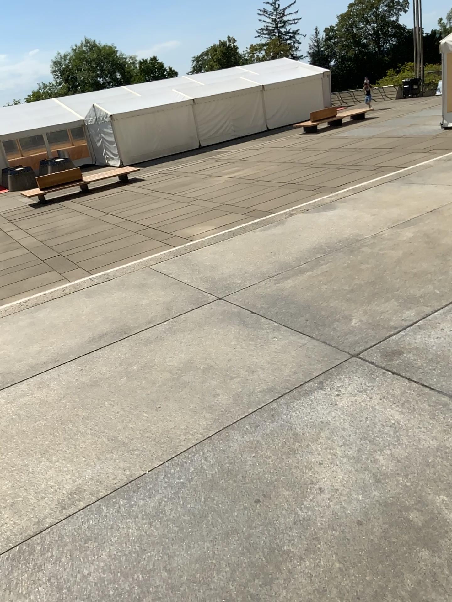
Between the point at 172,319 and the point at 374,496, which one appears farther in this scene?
the point at 172,319

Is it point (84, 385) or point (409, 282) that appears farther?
point (409, 282)

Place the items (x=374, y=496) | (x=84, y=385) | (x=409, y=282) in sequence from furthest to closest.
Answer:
(x=409, y=282) > (x=84, y=385) > (x=374, y=496)

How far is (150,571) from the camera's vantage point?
5.44ft

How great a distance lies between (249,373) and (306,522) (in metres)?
1.06

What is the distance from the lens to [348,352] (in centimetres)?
273

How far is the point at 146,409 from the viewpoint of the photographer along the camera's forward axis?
8.53ft

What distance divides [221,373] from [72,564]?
1266mm

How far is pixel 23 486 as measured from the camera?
7.22ft

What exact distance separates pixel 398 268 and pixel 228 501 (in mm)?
2345

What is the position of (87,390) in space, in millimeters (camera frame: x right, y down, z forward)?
(-798, 556, 2875)

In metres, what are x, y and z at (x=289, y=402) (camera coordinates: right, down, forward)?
(0.32, 0.53, 2.43)

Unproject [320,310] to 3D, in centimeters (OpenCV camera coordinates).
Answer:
(62, 10, 322)

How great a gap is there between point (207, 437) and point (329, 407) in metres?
0.59

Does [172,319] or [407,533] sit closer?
[407,533]

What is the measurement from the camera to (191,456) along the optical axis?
7.15 feet

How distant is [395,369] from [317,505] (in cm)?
96

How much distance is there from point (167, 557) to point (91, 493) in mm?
511

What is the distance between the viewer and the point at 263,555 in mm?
1645

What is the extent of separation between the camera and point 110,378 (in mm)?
2965

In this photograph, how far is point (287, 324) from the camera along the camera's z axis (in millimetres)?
3152

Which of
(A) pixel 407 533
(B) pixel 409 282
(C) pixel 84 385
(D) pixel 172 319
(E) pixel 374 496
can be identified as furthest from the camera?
(D) pixel 172 319

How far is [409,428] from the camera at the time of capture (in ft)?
6.86
